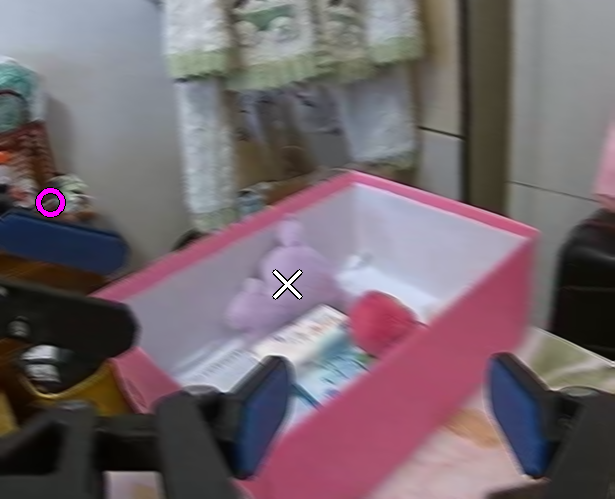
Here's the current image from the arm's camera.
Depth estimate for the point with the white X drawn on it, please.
around 0.489 metres
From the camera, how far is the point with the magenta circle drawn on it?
around 1.276 metres
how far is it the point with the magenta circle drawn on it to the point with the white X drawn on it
around 1.001 metres
